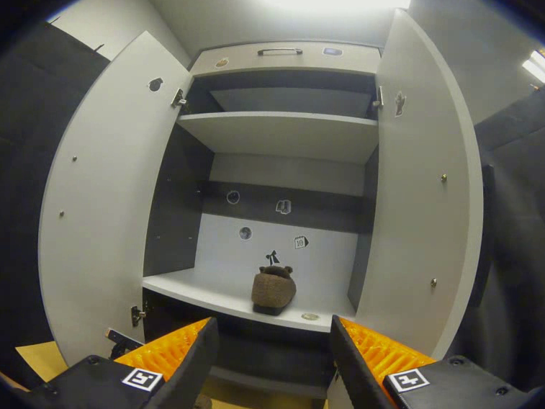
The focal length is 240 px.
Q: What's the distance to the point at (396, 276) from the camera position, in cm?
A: 22.2 cm
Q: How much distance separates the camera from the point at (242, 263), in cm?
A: 66.1 cm
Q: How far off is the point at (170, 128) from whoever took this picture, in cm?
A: 47.6 cm
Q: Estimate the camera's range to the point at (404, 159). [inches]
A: 10.1 in
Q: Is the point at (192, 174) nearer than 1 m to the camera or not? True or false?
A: True
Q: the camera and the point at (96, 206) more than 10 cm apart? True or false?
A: True
